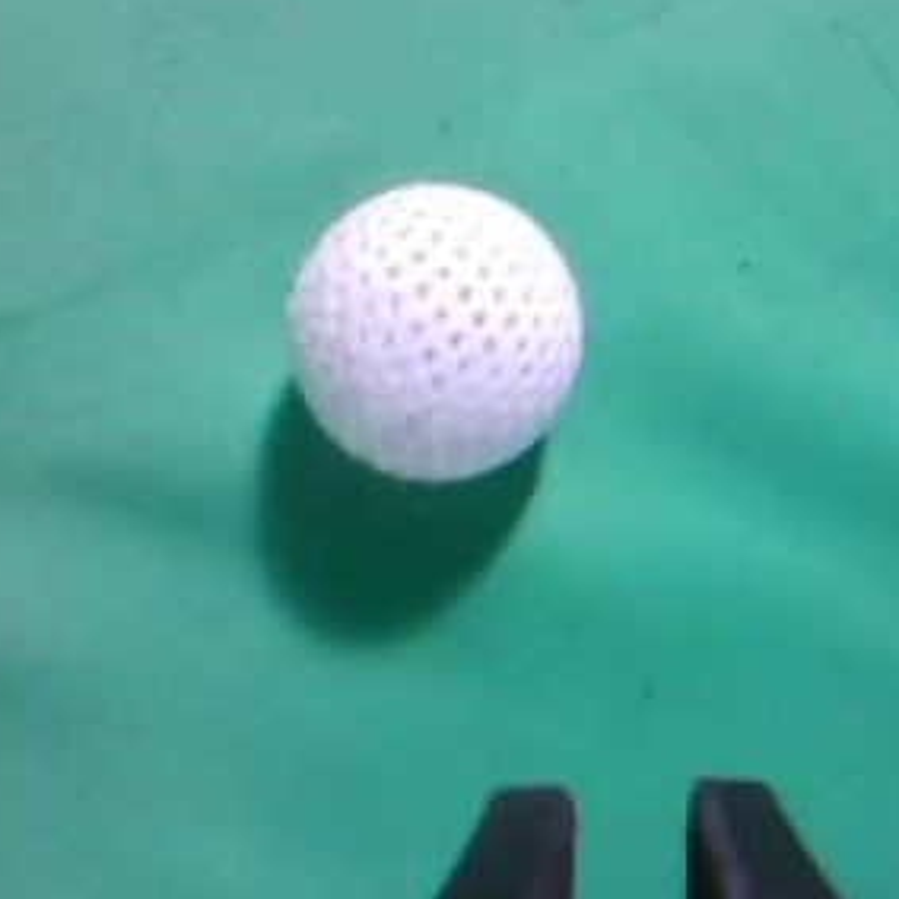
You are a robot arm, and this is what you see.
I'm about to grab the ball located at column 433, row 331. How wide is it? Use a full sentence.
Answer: The span of the ball located at column 433, row 331 from edge to edge is 3.8 cm.
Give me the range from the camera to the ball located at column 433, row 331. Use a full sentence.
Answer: Judging by eye, the ball located at column 433, row 331 is 19.8 cm from the camera.
